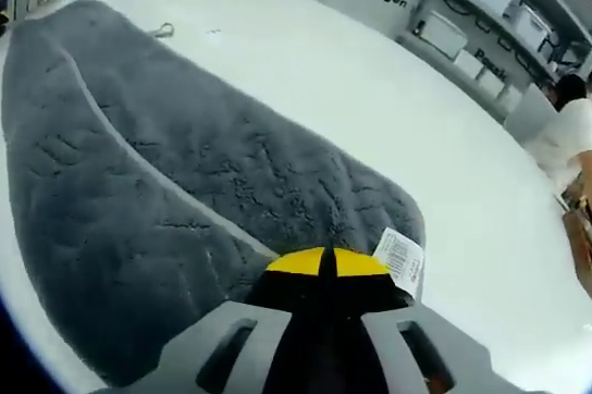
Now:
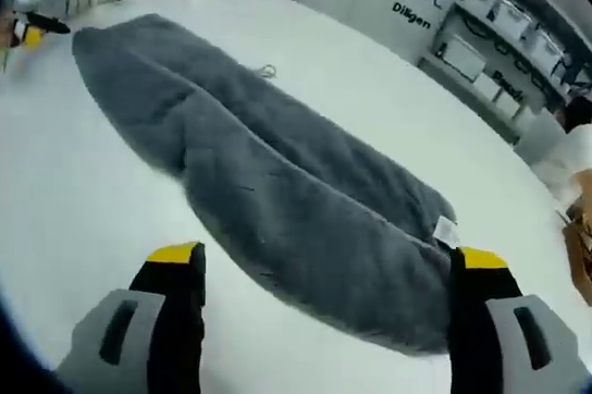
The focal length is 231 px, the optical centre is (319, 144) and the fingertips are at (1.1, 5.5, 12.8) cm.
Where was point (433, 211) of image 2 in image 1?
[376, 224]
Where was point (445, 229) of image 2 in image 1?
[396, 253]
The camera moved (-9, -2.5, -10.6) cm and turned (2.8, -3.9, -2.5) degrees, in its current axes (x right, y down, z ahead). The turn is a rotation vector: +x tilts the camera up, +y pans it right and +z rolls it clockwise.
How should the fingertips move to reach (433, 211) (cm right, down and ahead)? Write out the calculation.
In image 1: (376, 224)
Lens distortion: too large to triangulate
Depth ≈ 24.8 cm
Right of the camera ≈ 13.8 cm
Down from the camera ≈ 8.2 cm
Offset = (right, down, depth) - fingertips = (13.8, 8.2, 24.8) - (1.1, 5.5, 12.8) = (12.7, 2.7, 12.0) cm
If I closed now, would that point be between the fingertips? no
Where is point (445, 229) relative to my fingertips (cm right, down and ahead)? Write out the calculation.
In image 1: (396, 253)
Lens distortion: too large to triangulate
Depth ≈ 23.4 cm
Right of the camera ≈ 15.1 cm
Down from the camera ≈ 10.2 cm
Offset = (right, down, depth) - fingertips = (15.1, 10.2, 23.4) - (1.1, 5.5, 12.8) = (14.0, 4.7, 10.6) cm
If I closed now, would that point be between the fingertips? no
